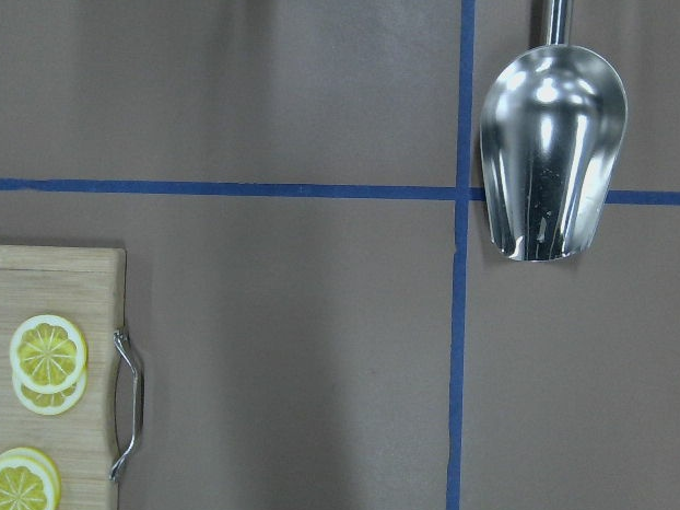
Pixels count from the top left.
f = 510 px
The camera sees the surface at (14, 391) at a depth of 38.9 cm.
Looking through the camera, the surface at (84, 277) is about 38.7 cm away.
Going straight from the surface at (669, 160) to the surface at (84, 277) covers 44.9 cm.
The range from the camera to the surface at (24, 491) is 38.2 cm.
The camera is separated from the surface at (490, 76) by 38.4 cm.
The camera depth at the surface at (600, 458) is 37.7 cm.
